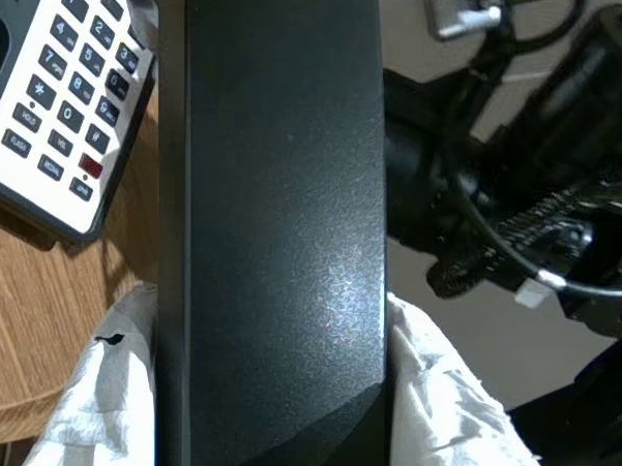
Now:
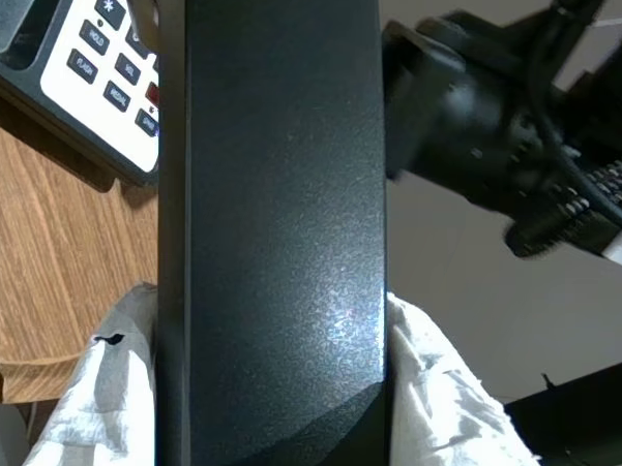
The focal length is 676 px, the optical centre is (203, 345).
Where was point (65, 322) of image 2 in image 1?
[10, 372]
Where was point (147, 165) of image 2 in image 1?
[83, 227]
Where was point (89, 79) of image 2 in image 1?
[23, 154]
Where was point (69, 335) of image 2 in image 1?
[15, 383]
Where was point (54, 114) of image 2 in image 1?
out of view
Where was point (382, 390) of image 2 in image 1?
on the gripper
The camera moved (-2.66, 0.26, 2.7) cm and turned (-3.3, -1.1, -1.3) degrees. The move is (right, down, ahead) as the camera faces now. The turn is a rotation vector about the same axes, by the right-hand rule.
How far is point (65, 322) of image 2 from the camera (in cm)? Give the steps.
In image 1: (10, 372)
Lens distortion: small
Corrected for the turn = (10, 372) rotated by (3.3, 1.1, 1.3) degrees = (24, 329)
Disparity in x = 24 - 65 = -41 px
Pixels from centre = 24 - 203 = -179 px
Depth = (focal length * move right - pixels from centre * move ahead) / disparity = (676 * (-2.66) - (-179) * 2.7) / (-41) = (-1798.16 - (-483.3)) / (-41) = -1314.86 / (-41) = 32.1 cm
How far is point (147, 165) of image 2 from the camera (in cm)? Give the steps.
In image 1: (83, 227)
Lens distortion: small
Corrected for the turn = (83, 227) rotated by (3.3, 1.1, 1.3) degrees = (98, 184)
Disparity in x = 98 - 147 = -49 px
Pixels from centre = 98 - 203 = -105 px
Depth = (focal length * move right - pixels from centre * move ahead) / disparity = (676 * (-2.66) - (-105) * 2.7) / (-49) = (-1798.16 - (-283.5)) / (-49) = -1514.66 / (-49) = 30.9 cm
